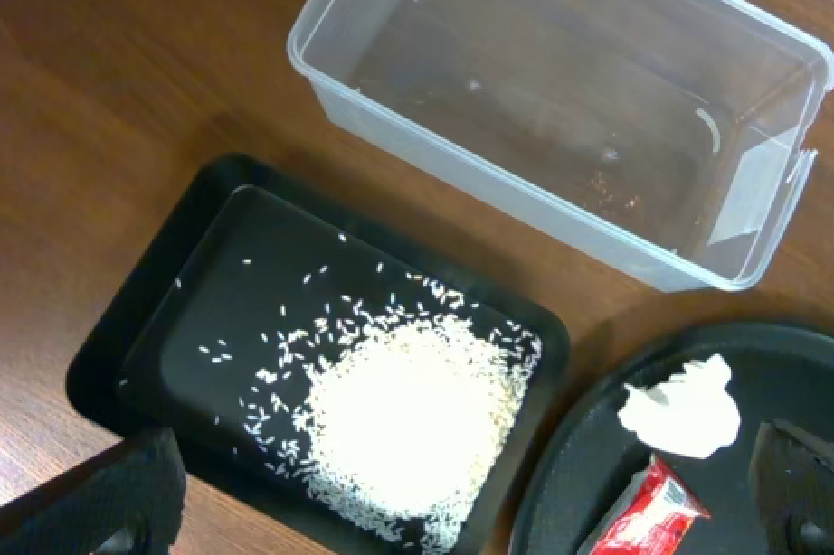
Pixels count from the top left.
<question>Which of the red sachet near (634,543) or the white tissue has the larger y coordinate if y increases downward in the image?
A: the red sachet B: the white tissue</question>
<answer>A</answer>
<question>Does a band rising from the image's bottom edge touch the white tissue before it touches the red sachet near (634,543)?
A: yes B: no</question>
<answer>B</answer>
<question>If you were aiming the camera, would you swing it right or left to put the round tray near (809,380) dead centre?
A: right B: left</question>
<answer>A</answer>
<question>Suppose the white tissue and a cup placed at the exact middle of the image trade positions. Which way does the cup travel, left or right?
A: right B: left</question>
<answer>A</answer>
